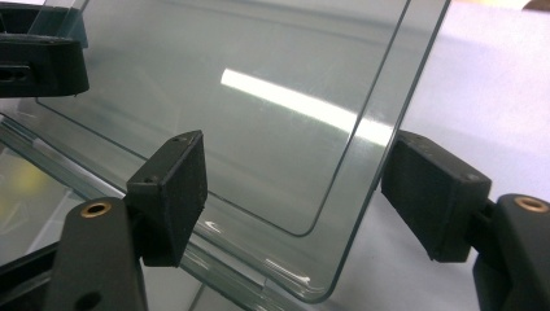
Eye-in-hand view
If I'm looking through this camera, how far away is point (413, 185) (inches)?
3.2 in
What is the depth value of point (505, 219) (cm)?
6.1 cm
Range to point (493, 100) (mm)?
117 mm
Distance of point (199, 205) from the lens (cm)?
8.9 cm
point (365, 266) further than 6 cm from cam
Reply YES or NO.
YES
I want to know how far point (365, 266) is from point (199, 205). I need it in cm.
6.8 cm
